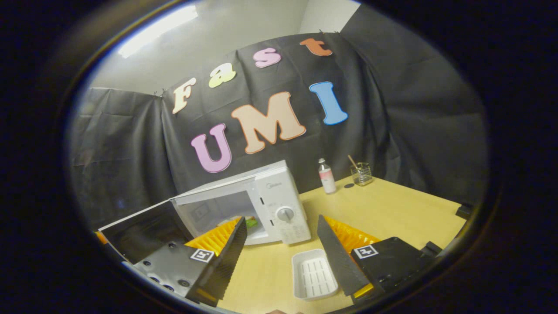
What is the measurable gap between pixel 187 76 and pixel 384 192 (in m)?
1.587

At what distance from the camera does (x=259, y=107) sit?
29.24 inches

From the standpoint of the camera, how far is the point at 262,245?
1.207 feet

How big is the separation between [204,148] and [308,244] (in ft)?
2.697

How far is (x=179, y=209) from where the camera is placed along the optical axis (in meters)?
0.350

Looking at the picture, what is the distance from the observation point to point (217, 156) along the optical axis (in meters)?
0.798

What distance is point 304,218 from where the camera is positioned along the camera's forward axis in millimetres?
311

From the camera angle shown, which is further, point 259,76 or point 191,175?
point 191,175

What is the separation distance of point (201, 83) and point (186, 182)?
2.728ft

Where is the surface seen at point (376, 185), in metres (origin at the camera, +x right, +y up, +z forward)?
(0.419, -0.123, 0.503)

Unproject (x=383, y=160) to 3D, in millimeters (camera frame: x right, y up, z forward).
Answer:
(651, -3, 715)

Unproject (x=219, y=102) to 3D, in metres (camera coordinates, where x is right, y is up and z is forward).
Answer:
(-0.392, 0.421, 0.770)

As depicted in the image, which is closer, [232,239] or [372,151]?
[232,239]

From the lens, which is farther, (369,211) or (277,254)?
(369,211)

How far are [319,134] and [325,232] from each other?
0.683 metres

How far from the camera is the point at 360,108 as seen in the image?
0.673 meters

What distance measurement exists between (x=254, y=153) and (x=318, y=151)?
0.350 metres

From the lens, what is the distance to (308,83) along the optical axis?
70.2 cm

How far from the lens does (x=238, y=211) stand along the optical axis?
612mm

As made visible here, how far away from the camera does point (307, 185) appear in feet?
2.531

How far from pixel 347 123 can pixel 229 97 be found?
2.369ft

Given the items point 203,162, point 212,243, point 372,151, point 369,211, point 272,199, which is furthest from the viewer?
point 203,162

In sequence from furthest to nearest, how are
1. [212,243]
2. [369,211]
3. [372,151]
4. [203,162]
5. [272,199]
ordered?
[203,162] > [372,151] > [369,211] > [272,199] > [212,243]
